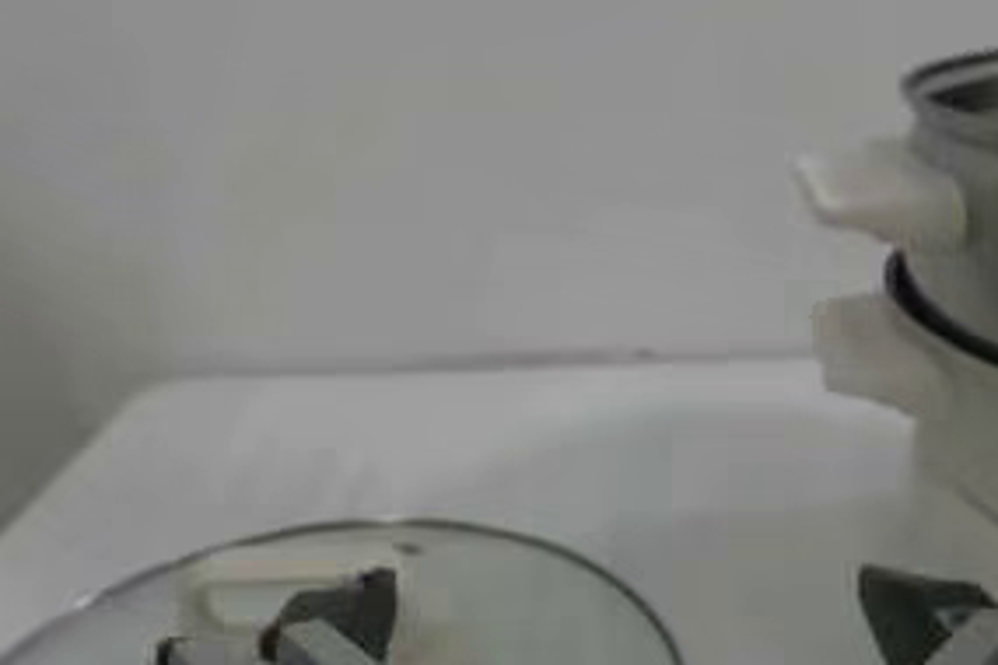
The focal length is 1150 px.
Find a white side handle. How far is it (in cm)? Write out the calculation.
Position in the image: (877, 190)
Endpoints: (803, 194), (961, 194)
Size in the image = 961 - 803 = 158 px
Actual size ~ 5.0 cm
Depth = focal length * actual size / size in the image = 1150 * 5.0 / 158 = 36.4 cm
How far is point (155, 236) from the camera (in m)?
0.746
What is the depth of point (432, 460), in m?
0.640
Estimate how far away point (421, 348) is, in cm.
76.7
